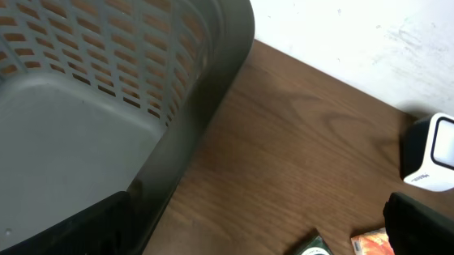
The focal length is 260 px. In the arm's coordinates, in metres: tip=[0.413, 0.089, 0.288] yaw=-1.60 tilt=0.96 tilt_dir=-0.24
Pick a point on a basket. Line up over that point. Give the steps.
Basket: pixel (122, 42)
Spot straight below the gripper: (188, 235)
Offset right in the picture ≈ -0.094 m
Offset up in the picture ≈ 0.159 m
Picture right, in the arm's axes = (cos(yaw), sin(yaw)) = (cos(-1.60), sin(-1.60)) = (-0.029, -1.000)
Picture up, in the arm's axes = (-sin(yaw), cos(yaw)) = (1.000, -0.029)
Move = offset right * picture right + offset up * picture up = -0.094 * (-0.029, -1.000) + 0.159 * (1.000, -0.029) = (0.162, 0.089) m
Goal = tip + move = (0.413, 0.089) + (0.162, 0.089) = (0.575, 0.178) m
Length of the move = sqrt(0.162^2 + 0.089^2) = 0.185 m
Already lined up (within 0.02 m)? 0.185 >= 0.02, so no
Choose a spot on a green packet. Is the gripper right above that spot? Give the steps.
Green packet: pixel (317, 244)
Spot straight below the gripper: (188, 235)
Offset right in the picture ≈ 0.176 m
Offset up in the picture ≈ -0.009 m
Picture right, in the arm's axes = (cos(yaw), sin(yaw)) = (cos(-1.60), sin(-1.60)) = (-0.029, -1.000)
Picture up, in the arm's axes = (-sin(yaw), cos(yaw)) = (1.000, -0.029)
Move = offset right * picture right + offset up * picture up = 0.176 * (-0.029, -1.000) + (-0.009) * (1.000, -0.029) = (-0.014, -0.176) m
Goal = tip + move = (0.413, 0.089) + (-0.014, -0.176) = (0.399, -0.087) m
Length of the move = sqrt((-0.014)^2 + (-0.176)^2) = 0.177 m
Lined up (within 0.02 m)? 0.177 >= 0.02, so no
